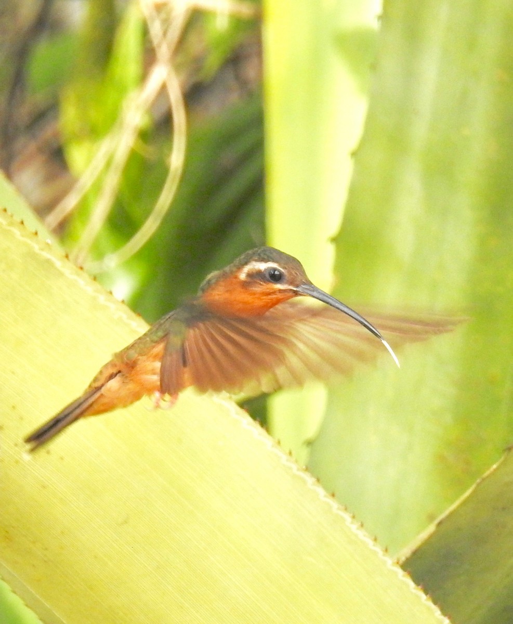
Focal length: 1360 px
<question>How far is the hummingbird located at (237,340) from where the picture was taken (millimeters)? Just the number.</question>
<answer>399</answer>
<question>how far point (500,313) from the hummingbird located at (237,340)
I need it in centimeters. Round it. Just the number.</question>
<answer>9</answer>
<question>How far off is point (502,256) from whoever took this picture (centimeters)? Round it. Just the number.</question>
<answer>43</answer>
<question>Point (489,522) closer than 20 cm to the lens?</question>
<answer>No.</answer>
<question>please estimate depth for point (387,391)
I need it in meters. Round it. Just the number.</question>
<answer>0.44</answer>
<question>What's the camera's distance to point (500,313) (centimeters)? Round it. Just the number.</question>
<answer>43</answer>
